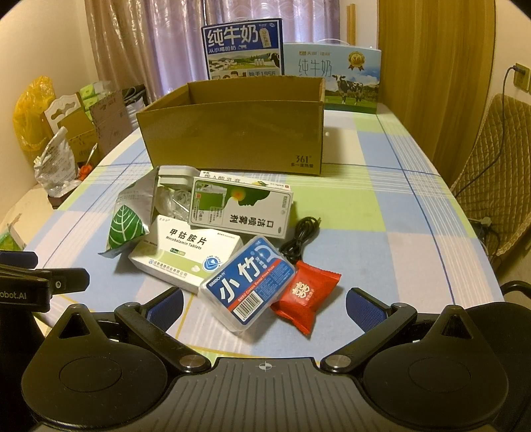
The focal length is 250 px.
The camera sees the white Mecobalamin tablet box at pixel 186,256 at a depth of 0.257m.
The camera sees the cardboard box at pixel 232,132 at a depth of 0.380m.
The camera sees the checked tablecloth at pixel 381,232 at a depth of 0.304m.
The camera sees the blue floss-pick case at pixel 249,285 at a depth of 0.214m.
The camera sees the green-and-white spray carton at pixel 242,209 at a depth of 0.277m.
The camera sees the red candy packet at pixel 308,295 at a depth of 0.221m.
